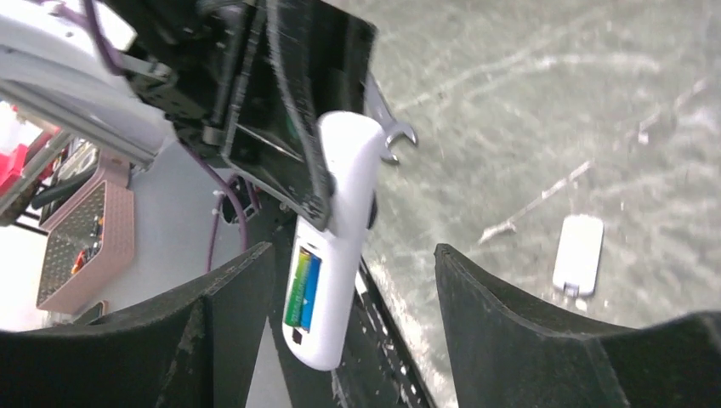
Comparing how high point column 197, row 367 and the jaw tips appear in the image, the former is lower.
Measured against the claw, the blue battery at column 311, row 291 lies left.
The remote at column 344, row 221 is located 35 millimeters from the end effector's fingertips.
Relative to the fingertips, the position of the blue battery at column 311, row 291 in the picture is lower.
